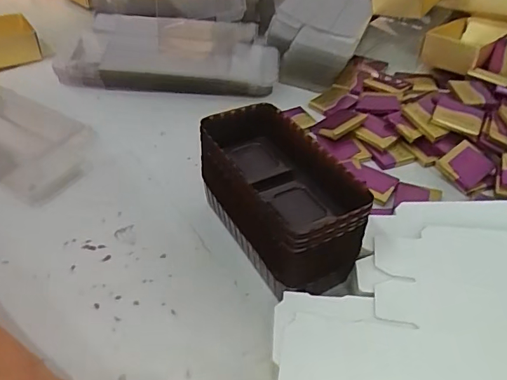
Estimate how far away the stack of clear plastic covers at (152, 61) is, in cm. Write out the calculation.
Edges: (52, 61), (278, 76)
Real span: about 22.4 cm
Span in pixels = sqrt((278 - 52)^2 + (76 - 61)^2) = 226 px
Focal length: about 470 px
Depth = focal length * real span / span in pixels = 470 * 22.4 / 226 = 46.6 cm
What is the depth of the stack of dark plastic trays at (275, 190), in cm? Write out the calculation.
Edges: (222, 111), (345, 280)
Real span: about 13.3 cm
Span in pixels = sqrt((345 - 222)^2 + (280 - 111)^2) = 209 px
Depth = focal length * real span / span in pixels = 470 * 13.3 / 209 = 29.9 cm
